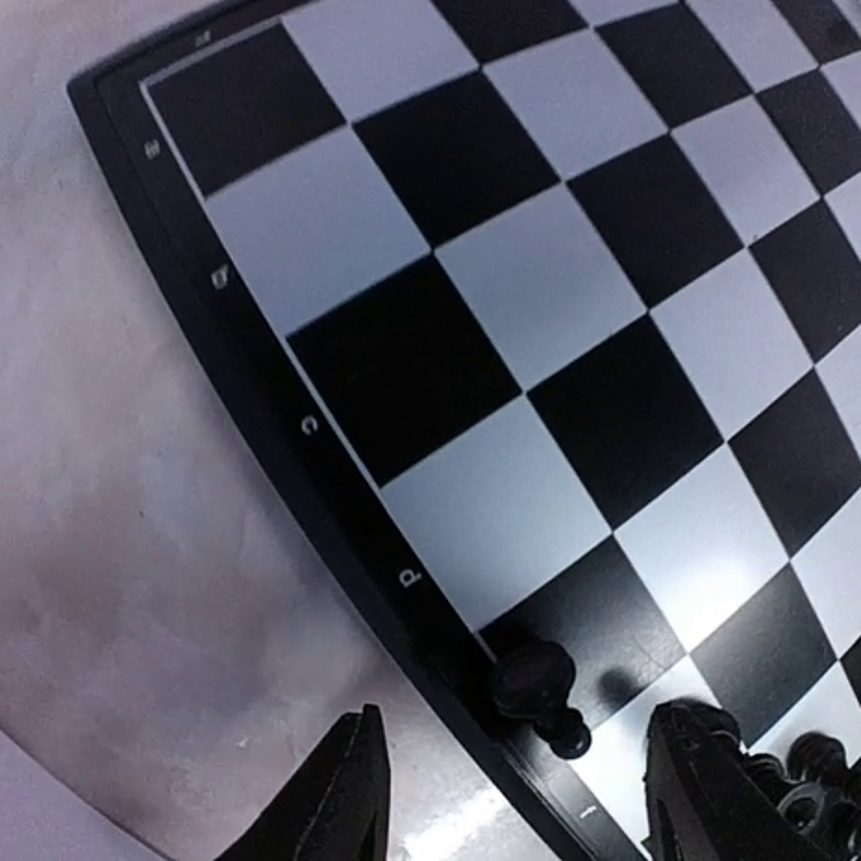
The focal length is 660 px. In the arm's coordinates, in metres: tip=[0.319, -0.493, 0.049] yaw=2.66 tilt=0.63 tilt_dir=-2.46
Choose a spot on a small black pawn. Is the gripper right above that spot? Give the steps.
Small black pawn: pixel (536, 674)
Where the gripper would land: (487, 708)
Error right in the picture: about 0.007 m
Error up in the picture: about 0.007 m
Picture right, in the arm's axes = (cos(yaw), sin(yaw)) = (cos(2.66), sin(2.66)) = (-0.886, 0.463)
Picture up, in the arm's axes = (-sin(yaw), cos(yaw)) = (-0.463, -0.886)
Move = error right * picture right + error up * picture up = 0.007 * (-0.886, 0.463) + 0.007 * (-0.463, -0.886) = (-0.009, -0.003) m
Target = tip + move = (0.319, -0.493) + (-0.009, -0.003) = (0.310, -0.496) m
Length of the move = sqrt((-0.009)^2 + (-0.003)^2) = 0.009 m
Lined up (within 0.02 m)? 0.009 < 0.02, so yes
